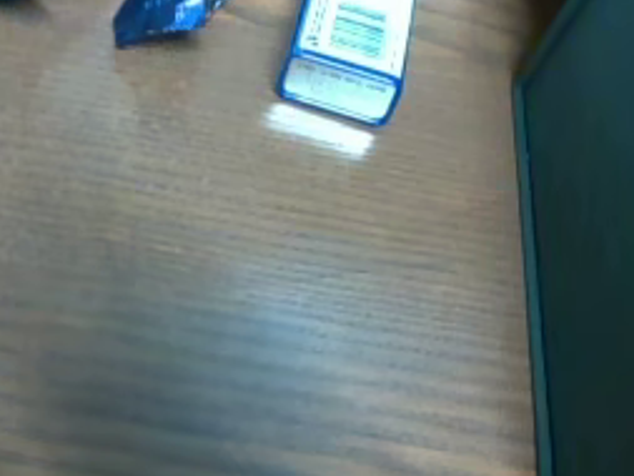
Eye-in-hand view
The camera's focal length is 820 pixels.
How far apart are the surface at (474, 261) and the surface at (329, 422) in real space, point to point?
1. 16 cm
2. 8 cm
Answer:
2. 8 cm
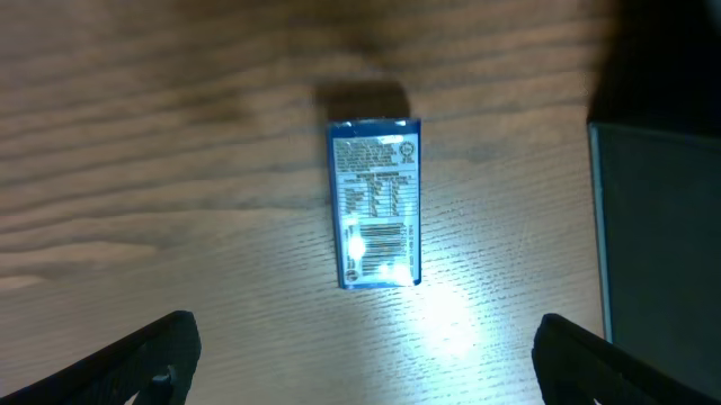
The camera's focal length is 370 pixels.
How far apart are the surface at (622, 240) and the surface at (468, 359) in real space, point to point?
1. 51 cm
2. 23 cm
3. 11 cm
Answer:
3. 11 cm
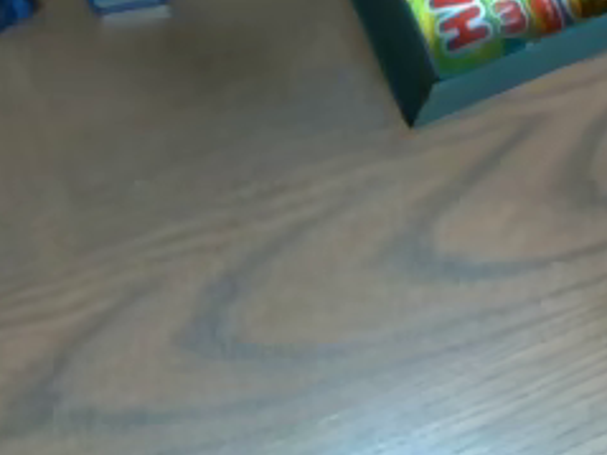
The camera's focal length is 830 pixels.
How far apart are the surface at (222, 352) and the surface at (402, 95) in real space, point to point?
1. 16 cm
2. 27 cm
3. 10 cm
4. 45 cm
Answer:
1. 16 cm
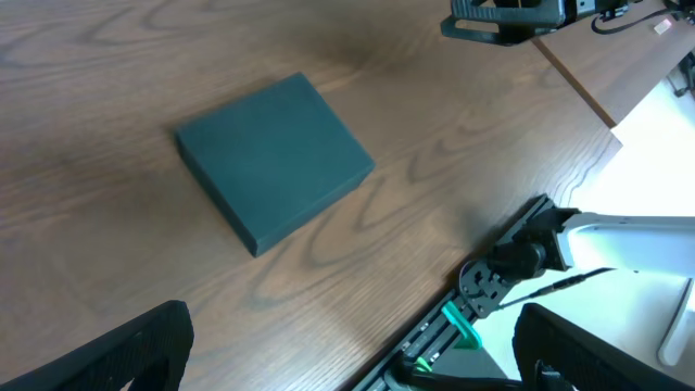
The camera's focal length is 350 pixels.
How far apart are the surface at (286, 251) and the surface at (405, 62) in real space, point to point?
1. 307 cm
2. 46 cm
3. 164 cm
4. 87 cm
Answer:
2. 46 cm
